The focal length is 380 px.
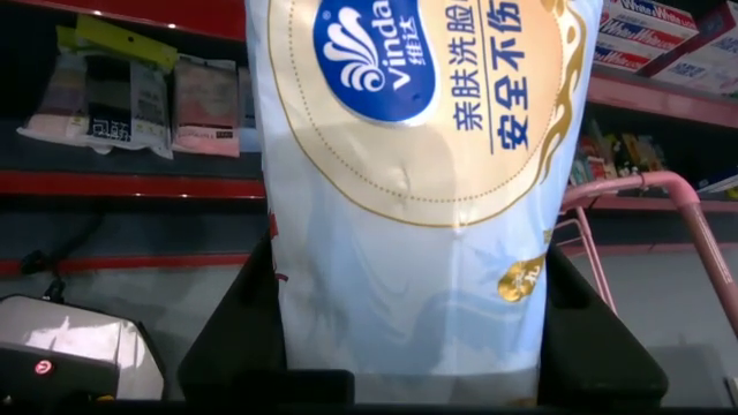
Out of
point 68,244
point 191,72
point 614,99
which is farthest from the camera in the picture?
point 68,244

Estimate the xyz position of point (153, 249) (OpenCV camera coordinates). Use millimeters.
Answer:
(-560, 102, 990)

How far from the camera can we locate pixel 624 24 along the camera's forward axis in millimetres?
482

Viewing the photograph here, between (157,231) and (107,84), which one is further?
(157,231)

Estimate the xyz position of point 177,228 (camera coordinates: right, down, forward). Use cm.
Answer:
(-51.3, 4.9, 101.9)

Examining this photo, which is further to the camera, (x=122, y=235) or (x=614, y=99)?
(x=122, y=235)

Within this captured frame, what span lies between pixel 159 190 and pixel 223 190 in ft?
0.354

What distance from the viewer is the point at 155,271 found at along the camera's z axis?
101.2 centimetres

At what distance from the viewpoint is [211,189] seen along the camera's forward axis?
2.331ft

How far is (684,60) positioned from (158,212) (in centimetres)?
116.1

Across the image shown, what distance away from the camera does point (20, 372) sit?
0.721 m

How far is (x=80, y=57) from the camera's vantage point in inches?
25.56

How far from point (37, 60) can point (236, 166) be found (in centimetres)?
38.3

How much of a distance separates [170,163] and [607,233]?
163.0 cm

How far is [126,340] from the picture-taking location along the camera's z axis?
79.6 centimetres

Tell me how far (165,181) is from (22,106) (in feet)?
0.840

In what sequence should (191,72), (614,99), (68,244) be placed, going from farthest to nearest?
(68,244), (191,72), (614,99)

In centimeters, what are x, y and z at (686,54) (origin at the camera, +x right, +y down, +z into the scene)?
(47.6, -23.3, 55.4)

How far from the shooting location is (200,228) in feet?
3.400

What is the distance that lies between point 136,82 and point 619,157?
136.6 centimetres

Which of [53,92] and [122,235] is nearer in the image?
[53,92]

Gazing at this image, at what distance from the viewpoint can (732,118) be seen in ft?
2.372

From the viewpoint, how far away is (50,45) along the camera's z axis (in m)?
0.676
